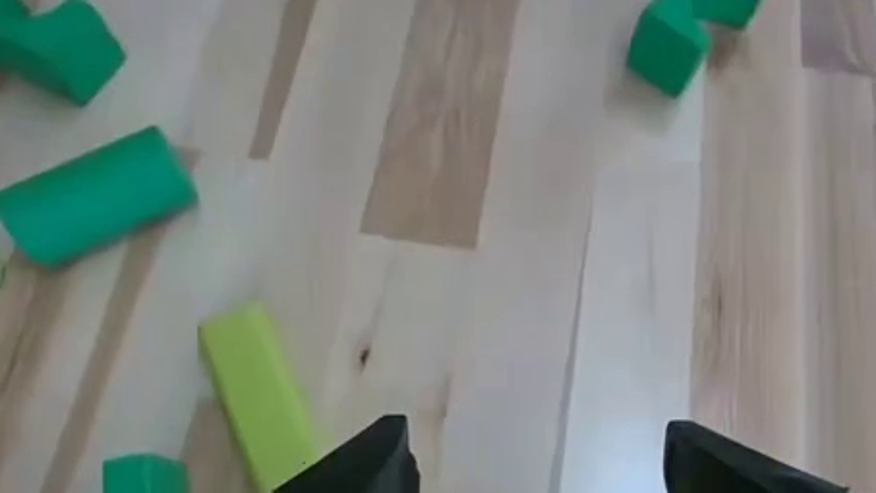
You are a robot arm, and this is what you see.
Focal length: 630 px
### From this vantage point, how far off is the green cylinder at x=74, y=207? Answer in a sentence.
I'd estimate 22.0 centimeters.

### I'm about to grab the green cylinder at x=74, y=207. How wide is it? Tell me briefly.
Probably around 3.0 centimeters.

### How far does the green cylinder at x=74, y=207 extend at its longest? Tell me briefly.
Around 6.2 centimeters, longest side.

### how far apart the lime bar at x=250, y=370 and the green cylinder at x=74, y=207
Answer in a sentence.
It comes to 8.7 centimeters.

